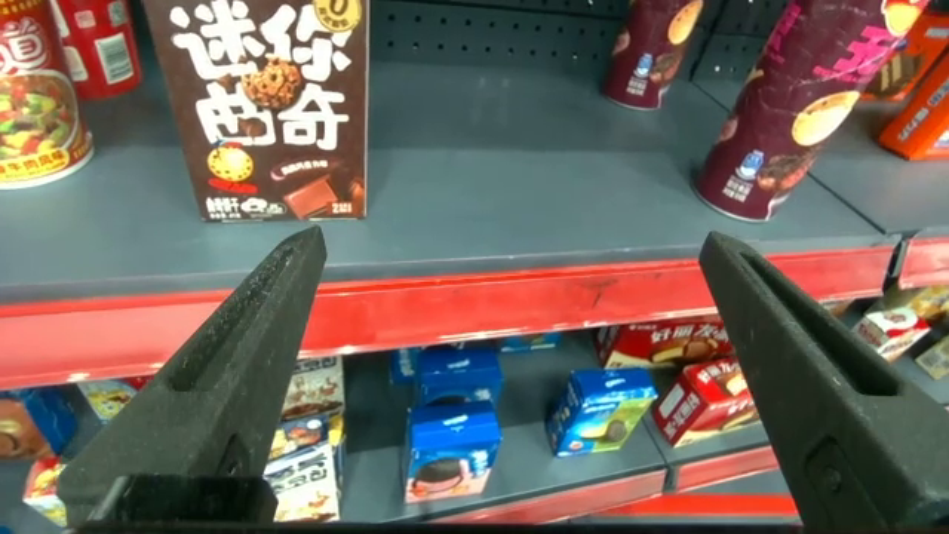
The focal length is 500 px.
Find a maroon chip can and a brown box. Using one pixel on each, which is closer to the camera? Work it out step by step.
Maroon chip can: at (835, 36), depth ≈ 28.6 cm
Brown box: at (261, 60), depth ≈ 22.1 cm
Depths: 22.1 < 28.6
Closer: brown box
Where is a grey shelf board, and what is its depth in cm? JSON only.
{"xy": [528, 177], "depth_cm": 36.7}
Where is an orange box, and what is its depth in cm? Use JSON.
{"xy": [914, 135], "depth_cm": 50.1}
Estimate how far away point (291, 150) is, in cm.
25.5
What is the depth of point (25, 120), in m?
0.253
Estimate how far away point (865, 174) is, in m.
0.474
